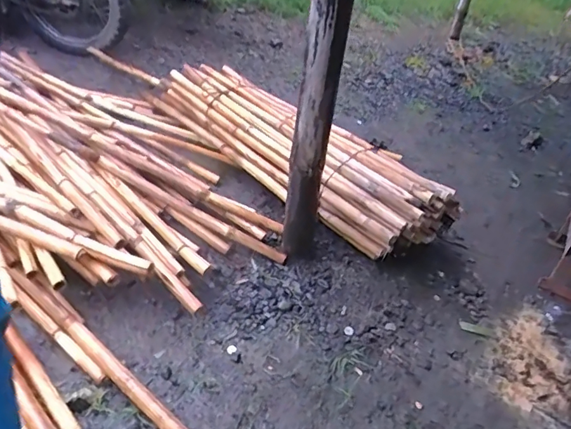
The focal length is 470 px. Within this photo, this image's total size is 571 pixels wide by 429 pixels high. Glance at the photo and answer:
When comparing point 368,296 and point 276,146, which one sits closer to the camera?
point 368,296

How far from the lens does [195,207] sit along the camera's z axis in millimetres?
1427

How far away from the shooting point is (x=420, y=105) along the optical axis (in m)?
2.313

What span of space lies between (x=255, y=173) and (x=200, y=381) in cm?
73.8

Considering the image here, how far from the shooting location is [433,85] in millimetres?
2594

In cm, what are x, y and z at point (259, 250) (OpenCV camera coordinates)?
(-7.4, 10.3, 134.5)

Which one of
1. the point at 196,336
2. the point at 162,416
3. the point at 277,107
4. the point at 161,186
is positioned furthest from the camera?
the point at 277,107

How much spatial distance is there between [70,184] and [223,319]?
54.6cm

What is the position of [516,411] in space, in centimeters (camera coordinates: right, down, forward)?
(53.4, 45.5, 108.1)

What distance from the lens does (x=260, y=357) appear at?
110.4cm

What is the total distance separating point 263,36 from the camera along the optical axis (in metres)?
2.708

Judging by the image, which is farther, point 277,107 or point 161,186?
point 277,107

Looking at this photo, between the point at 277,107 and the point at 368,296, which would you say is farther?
the point at 277,107

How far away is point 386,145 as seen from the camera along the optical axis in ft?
6.611

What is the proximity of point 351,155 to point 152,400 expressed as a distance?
0.862 m

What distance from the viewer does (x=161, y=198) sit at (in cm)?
140.7

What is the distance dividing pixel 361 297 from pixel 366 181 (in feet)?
1.087

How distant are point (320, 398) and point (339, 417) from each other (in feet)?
0.180

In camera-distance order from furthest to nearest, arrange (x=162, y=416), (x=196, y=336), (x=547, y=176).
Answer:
(x=547, y=176) > (x=196, y=336) > (x=162, y=416)

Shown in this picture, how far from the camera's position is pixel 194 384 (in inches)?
40.67

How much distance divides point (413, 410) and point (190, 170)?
3.390 feet

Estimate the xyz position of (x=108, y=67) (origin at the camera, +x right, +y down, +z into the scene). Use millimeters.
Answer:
(-837, -695, 2216)

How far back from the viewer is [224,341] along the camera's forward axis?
1.138 metres
